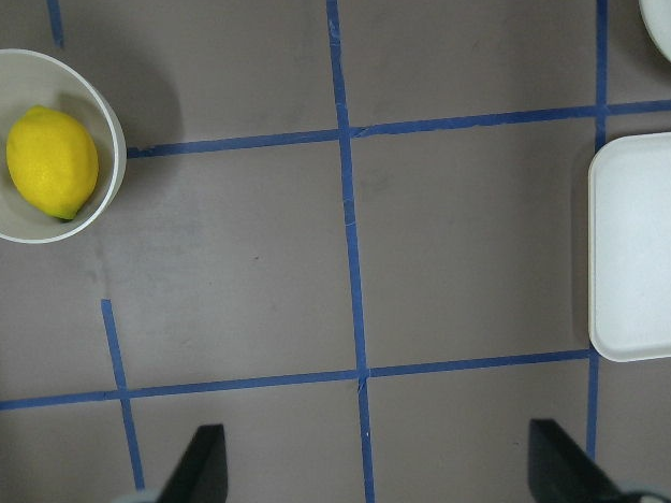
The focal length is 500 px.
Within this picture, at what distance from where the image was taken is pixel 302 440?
0.526m

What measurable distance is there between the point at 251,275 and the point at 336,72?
206 mm

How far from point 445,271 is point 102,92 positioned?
360 mm

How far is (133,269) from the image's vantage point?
0.487 metres

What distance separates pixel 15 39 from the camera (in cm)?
44.3

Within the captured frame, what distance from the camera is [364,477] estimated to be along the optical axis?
21.11 inches

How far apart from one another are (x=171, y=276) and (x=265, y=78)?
208 millimetres

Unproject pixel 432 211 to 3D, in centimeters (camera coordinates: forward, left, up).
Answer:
(47.7, -9.2, 3.9)

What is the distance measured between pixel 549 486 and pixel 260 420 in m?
0.428

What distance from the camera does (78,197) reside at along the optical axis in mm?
423

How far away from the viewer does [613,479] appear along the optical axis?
0.540 metres

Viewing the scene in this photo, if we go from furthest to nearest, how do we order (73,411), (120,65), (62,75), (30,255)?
(73,411) > (30,255) > (120,65) > (62,75)

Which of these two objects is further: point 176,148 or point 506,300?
point 506,300

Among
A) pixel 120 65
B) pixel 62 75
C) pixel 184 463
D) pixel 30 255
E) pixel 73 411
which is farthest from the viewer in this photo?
pixel 73 411

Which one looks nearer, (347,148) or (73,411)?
(347,148)

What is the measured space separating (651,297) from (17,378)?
25.42 inches

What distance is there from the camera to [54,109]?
0.452m

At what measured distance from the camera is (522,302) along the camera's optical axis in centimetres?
49.7

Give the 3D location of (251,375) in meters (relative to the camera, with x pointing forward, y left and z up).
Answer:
(0.511, 0.086, -0.127)

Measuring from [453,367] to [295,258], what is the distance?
196 mm

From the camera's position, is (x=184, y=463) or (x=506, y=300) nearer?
(x=184, y=463)

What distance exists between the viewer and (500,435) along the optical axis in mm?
527

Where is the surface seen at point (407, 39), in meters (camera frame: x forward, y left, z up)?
(0.445, -0.064, 0.189)
